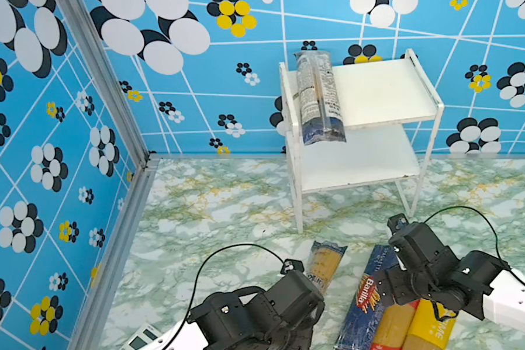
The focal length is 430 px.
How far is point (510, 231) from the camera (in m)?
1.06
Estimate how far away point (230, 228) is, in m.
1.08
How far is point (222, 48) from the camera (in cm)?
101.3
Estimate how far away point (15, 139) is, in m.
0.76
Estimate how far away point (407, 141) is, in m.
1.04
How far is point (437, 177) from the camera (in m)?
1.18
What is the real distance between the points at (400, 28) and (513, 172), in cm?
51.9
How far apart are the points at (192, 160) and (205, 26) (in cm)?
39.4
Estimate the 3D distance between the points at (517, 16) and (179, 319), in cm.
99.1
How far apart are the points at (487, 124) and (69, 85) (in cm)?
103.5
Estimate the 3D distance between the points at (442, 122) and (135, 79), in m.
0.75
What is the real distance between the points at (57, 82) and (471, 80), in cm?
94.7
